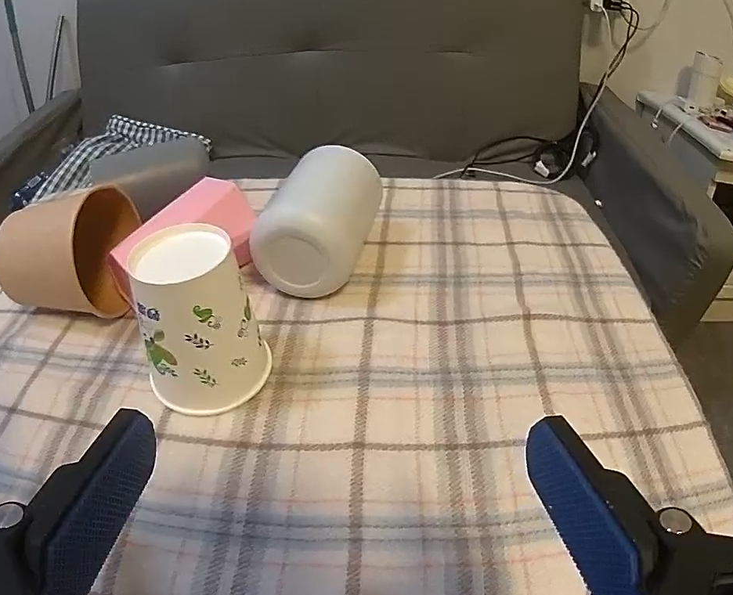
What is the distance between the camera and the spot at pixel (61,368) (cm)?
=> 26.0 cm
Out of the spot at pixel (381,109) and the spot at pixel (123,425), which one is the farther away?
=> the spot at pixel (381,109)
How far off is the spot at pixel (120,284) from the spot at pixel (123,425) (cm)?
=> 23.5 cm
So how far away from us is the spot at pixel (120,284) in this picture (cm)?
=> 29.4 cm
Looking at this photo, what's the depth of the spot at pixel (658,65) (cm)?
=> 95.6 cm
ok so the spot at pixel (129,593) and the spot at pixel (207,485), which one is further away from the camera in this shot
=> the spot at pixel (207,485)
